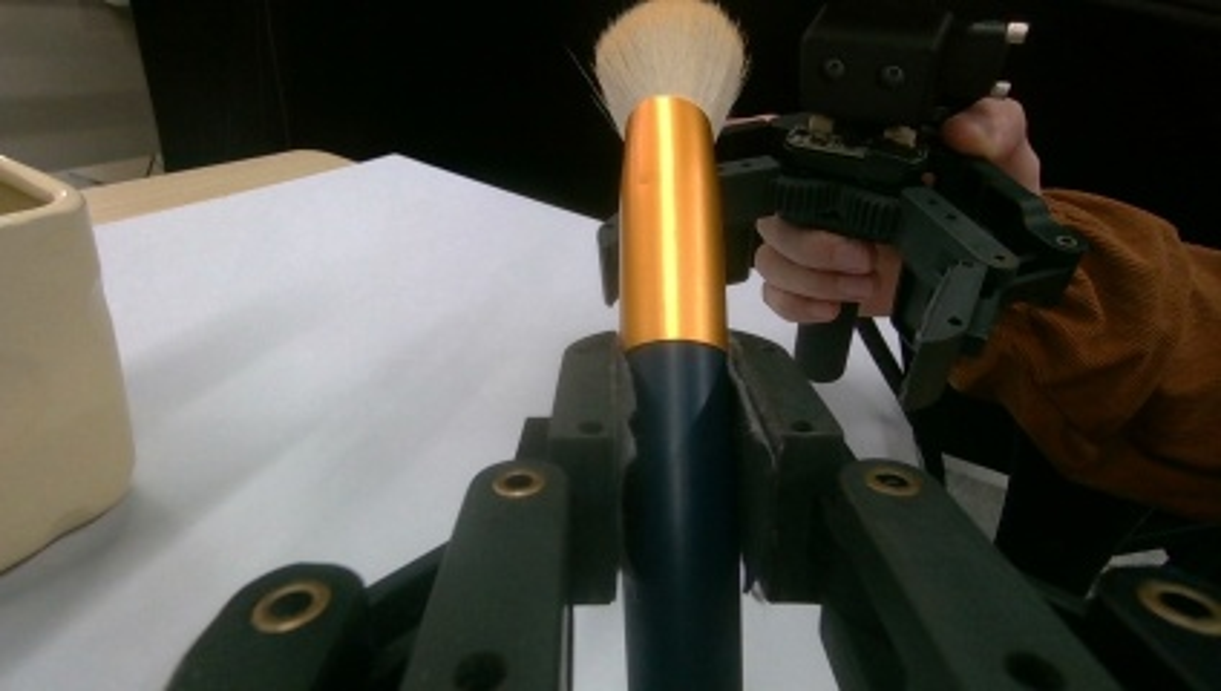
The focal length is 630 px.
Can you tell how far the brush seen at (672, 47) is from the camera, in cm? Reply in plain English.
The brush seen at (672, 47) is at a depth of 9.9 centimetres.

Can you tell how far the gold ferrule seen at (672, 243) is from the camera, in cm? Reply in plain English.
The gold ferrule seen at (672, 243) is at a depth of 8.8 centimetres.

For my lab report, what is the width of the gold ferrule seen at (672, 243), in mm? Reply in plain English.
The gold ferrule seen at (672, 243) is roughly 15 millimetres across.

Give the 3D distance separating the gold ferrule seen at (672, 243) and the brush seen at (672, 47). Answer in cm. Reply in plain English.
The estimated distance from the brush seen at (672, 47) to the gold ferrule seen at (672, 243) is 3.5 centimetres.

